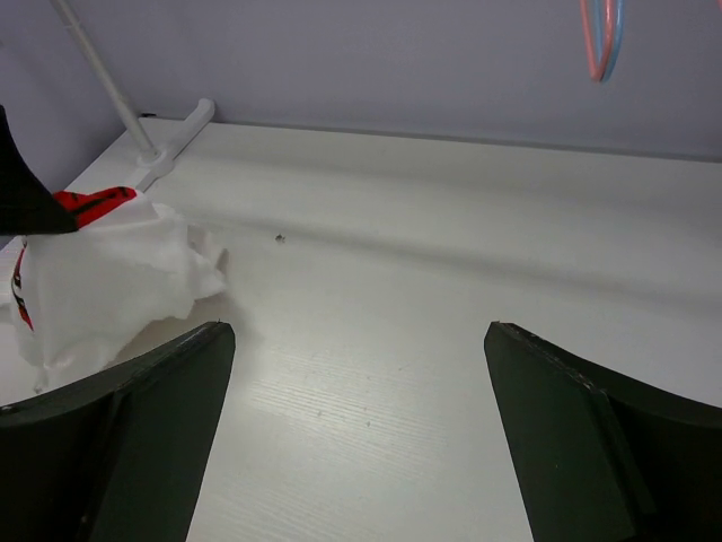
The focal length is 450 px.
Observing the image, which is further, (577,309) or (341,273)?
(341,273)

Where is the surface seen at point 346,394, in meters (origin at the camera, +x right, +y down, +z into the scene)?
(-0.011, 0.133, 0.472)

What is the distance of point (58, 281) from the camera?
0.42 m

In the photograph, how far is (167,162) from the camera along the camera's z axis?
2.596 feet

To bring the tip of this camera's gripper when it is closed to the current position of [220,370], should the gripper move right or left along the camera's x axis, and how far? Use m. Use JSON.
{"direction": "left", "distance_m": 0.043}

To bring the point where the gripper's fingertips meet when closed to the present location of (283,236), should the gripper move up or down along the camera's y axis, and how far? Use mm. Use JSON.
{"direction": "up", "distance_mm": 68}

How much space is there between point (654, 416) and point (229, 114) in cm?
95.6

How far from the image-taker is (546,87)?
0.64 meters

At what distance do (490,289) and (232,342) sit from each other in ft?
1.39

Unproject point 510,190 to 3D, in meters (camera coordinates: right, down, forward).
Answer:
(0.218, -0.112, 0.630)

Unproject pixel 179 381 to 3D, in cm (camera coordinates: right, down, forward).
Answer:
(-4.3, 2.7, 10.9)

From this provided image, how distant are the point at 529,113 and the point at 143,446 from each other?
28.29 inches

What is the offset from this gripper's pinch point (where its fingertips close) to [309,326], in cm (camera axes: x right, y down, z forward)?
(-5.7, 4.8, 38.3)

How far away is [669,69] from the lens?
56.6cm

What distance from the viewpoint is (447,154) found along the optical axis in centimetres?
70.3

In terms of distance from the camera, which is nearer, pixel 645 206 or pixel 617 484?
pixel 617 484

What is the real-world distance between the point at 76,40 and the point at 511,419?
75.8 cm

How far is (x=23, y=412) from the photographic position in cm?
7.2

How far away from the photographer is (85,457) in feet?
0.24

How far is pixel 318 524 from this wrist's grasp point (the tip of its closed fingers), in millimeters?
328

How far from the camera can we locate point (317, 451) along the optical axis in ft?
1.45

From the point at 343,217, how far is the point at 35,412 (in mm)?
586

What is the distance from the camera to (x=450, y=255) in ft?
1.88

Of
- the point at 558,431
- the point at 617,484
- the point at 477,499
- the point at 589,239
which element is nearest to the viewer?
the point at 617,484

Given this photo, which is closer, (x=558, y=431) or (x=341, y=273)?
(x=558, y=431)

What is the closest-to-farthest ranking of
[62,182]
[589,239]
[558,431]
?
[558,431] < [589,239] < [62,182]

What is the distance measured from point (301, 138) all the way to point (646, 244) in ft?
1.84
